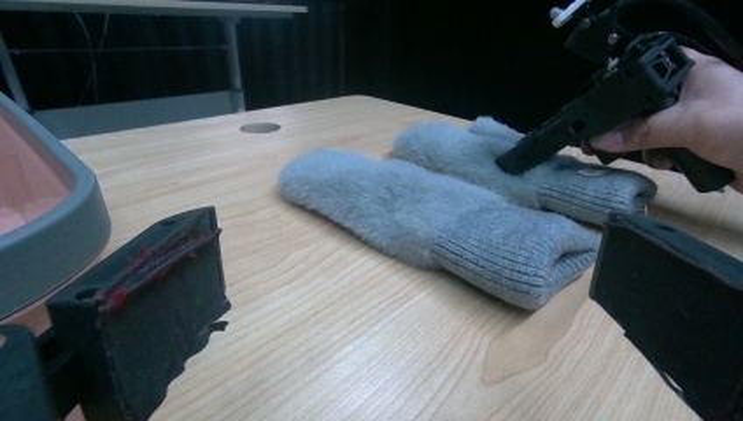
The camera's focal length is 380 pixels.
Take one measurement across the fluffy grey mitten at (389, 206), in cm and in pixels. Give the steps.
Real span ≈ 21.4 cm
Opposite edges: (282, 168), (577, 274)
Span in the image = √((577 − 282)² + (274 − 168)²) = 313 px
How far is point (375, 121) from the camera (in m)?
0.52
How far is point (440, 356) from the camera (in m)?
0.17
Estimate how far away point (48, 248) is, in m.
0.09
